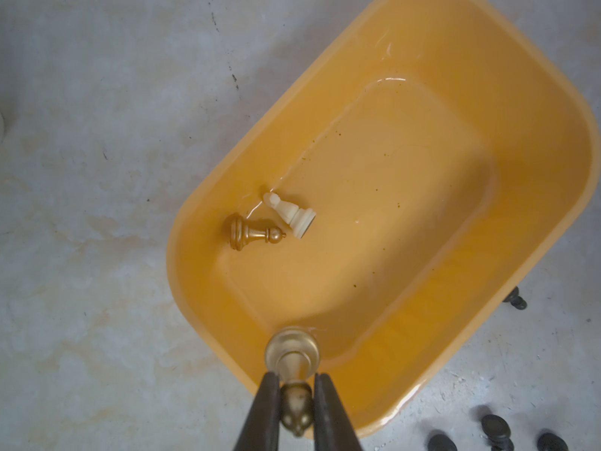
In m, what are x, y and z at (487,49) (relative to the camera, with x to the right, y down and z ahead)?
(0.114, -0.101, 0.166)

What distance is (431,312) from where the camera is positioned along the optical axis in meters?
0.17

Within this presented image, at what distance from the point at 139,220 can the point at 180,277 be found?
93mm

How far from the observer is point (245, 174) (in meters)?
0.17

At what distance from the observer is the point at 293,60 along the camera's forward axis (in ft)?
0.71

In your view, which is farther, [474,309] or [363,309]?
[363,309]

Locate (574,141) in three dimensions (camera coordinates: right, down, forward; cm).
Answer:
(15.8, -4.6, 15.7)

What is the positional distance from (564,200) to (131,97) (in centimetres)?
31.4

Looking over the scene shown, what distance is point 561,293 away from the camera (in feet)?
0.69

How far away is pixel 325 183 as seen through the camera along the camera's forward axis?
207mm

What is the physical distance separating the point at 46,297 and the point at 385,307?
0.28 metres

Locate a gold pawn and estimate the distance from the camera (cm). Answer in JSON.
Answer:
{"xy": [255, 233], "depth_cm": 19.1}

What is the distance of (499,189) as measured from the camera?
0.21 metres

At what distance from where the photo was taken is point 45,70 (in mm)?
209

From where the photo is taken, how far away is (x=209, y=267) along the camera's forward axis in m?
0.19

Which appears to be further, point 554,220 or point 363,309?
point 363,309

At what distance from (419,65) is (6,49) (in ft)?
1.13
